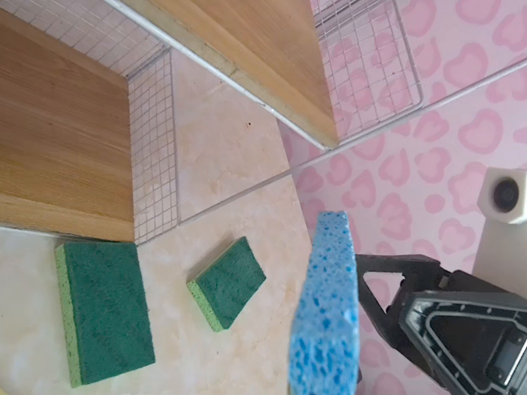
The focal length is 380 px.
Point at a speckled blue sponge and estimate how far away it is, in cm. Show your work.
Pixel: (324, 348)
Edge pixels: (291, 332), (358, 335)
Apparent size = √((358 - 291)² + (335 - 332)²) = 67 px
Actual size ≈ 1.4 cm
Distance from the camera = focal length · actual size / apparent size = 380 · 1.4 / 67 = 7.9 cm
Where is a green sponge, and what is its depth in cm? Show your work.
Pixel: (221, 289)
Edge pixels: (212, 263), (245, 302)
Apparent size = √((245 - 212)² + (302 - 263)²) = 51 px
Actual size ≈ 6.7 cm
Distance from the camera = focal length · actual size / apparent size = 380 · 6.7 / 51 = 49.9 cm
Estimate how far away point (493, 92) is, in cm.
65.4
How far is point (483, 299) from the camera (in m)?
0.202
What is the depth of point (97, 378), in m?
0.326
